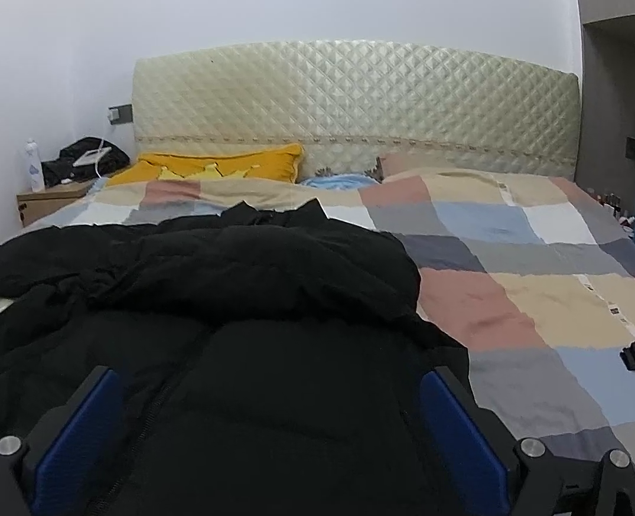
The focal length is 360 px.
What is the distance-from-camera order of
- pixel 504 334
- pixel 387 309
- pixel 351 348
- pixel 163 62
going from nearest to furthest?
pixel 351 348 → pixel 387 309 → pixel 504 334 → pixel 163 62

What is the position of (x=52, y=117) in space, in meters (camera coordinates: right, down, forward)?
(-1.193, -0.670, 1.251)

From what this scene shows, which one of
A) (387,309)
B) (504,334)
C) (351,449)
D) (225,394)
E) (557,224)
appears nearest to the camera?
(351,449)

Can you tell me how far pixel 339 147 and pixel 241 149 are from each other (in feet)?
1.146

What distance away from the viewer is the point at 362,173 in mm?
1236

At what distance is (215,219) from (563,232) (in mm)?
841

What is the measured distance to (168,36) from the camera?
1.186 m

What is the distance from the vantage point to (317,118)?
1189 millimetres

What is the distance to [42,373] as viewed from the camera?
0.910 ft

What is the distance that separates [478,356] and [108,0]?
6.015 feet

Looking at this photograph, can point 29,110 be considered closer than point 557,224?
No

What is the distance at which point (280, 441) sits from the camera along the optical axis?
24.6 cm

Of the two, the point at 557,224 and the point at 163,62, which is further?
the point at 163,62

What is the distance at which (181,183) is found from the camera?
96.4cm

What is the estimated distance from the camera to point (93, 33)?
1189 millimetres

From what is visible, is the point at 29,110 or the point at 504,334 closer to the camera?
the point at 504,334

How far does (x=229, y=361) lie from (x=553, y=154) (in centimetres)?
132.0

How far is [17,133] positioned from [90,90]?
0.415m

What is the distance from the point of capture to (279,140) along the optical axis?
4.024 feet

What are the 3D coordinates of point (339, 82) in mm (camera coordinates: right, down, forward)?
(91, -596, 1140)

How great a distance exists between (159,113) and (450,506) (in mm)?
1449

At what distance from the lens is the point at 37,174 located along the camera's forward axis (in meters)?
1.090

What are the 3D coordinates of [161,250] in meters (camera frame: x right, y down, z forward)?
(-0.197, -0.010, 0.431)
